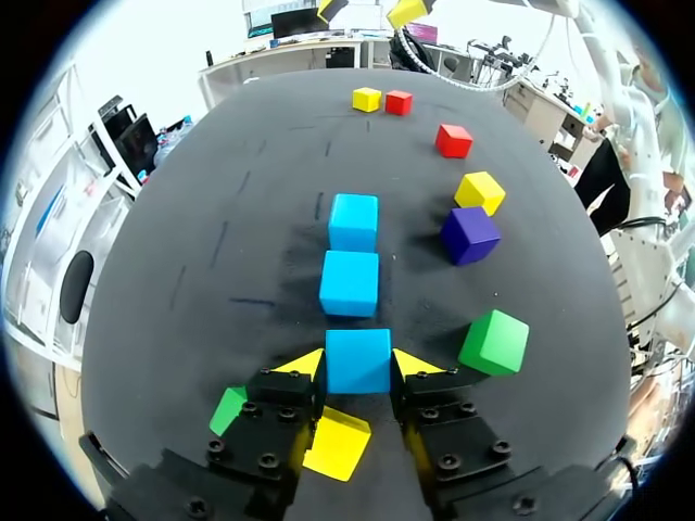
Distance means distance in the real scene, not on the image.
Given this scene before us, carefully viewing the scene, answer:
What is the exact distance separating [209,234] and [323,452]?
0.187 m

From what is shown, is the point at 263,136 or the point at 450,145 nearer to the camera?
the point at 450,145

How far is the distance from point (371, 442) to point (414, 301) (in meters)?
0.094

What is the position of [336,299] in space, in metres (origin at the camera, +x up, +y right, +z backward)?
(-0.017, -0.011, -0.117)

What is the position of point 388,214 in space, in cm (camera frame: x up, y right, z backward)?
(4.1, 2.5, -18.2)

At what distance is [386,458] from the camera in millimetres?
97

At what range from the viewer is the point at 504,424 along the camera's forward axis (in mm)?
101

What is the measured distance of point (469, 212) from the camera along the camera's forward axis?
0.478 ft

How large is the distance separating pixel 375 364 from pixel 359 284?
42mm

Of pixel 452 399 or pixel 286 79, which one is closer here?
pixel 452 399

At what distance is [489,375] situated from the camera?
120mm

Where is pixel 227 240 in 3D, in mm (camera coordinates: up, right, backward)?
(21, -109, -169)

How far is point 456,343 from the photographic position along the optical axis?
0.432 ft

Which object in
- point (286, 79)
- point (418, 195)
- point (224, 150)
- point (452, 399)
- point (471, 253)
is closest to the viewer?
point (452, 399)

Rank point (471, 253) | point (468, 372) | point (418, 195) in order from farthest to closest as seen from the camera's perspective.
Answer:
point (418, 195)
point (471, 253)
point (468, 372)

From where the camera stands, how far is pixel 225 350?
0.416 ft

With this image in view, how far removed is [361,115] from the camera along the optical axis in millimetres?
275

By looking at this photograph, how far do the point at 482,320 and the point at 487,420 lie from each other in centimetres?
6.9

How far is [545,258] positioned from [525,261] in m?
0.032

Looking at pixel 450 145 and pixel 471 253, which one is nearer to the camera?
pixel 471 253

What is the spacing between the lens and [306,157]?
22.1cm

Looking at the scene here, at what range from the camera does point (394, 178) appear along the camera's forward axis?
0.204 metres

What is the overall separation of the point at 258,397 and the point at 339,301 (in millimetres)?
66
